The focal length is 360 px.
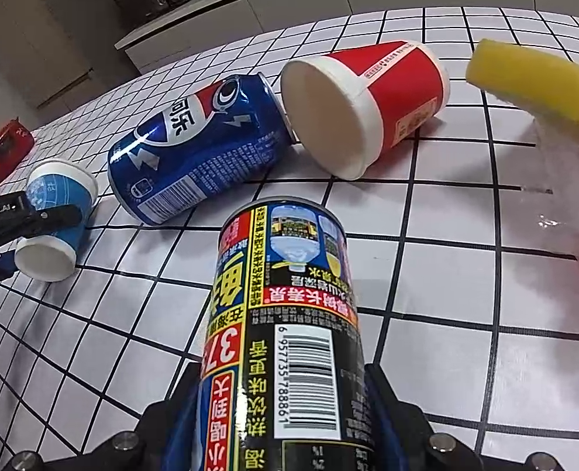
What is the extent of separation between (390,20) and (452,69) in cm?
14.9

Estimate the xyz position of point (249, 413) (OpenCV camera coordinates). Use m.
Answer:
(-0.009, 0.042, 0.077)

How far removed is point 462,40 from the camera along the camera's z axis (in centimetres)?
26.9

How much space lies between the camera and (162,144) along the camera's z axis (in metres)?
0.192

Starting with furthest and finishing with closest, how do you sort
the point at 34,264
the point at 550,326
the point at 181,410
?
the point at 34,264 → the point at 550,326 → the point at 181,410

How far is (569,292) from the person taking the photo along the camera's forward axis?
0.380 ft

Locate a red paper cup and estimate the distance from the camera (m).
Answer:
[366,103], 0.157 m

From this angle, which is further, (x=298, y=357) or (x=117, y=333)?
(x=117, y=333)

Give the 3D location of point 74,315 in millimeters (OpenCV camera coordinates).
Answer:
(-153, 53, 219)

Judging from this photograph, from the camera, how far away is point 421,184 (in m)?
0.180

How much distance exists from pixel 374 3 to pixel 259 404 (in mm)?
1567

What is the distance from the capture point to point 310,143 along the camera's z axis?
208 millimetres

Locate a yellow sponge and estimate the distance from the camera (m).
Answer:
(552, 92), 0.101 m

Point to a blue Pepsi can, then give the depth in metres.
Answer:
(196, 150), 0.191 metres

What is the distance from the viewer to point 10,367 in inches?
8.53

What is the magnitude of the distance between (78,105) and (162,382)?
8.089 feet

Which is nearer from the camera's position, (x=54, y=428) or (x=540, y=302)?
(x=540, y=302)

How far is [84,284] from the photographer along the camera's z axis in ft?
0.778

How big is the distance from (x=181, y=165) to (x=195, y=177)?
0.038 ft

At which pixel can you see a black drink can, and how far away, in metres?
(284, 402), 0.078 metres

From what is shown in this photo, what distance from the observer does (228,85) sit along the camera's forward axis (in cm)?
19.3
